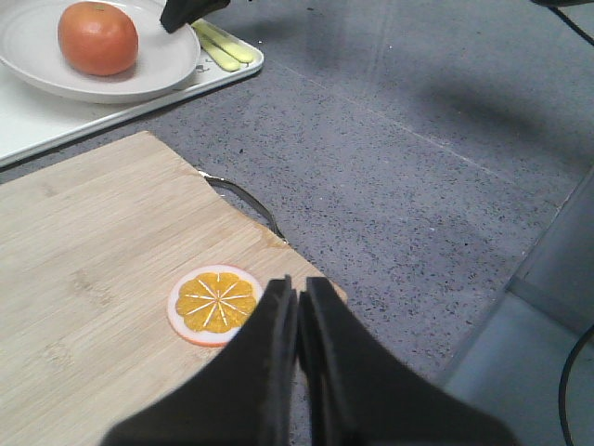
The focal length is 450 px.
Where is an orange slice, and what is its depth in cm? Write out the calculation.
Pixel: (215, 297)
Endpoints: (184, 337), (236, 268)
Apparent size = √((236 - 184)² + (337 - 268)²) = 86 px
Actual size ≈ 5.5 cm
Distance = focal length · actual size / apparent size = 450 · 5.5 / 86 = 28.8 cm
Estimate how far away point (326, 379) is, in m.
0.08
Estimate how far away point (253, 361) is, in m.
0.08
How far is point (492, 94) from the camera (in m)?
0.55
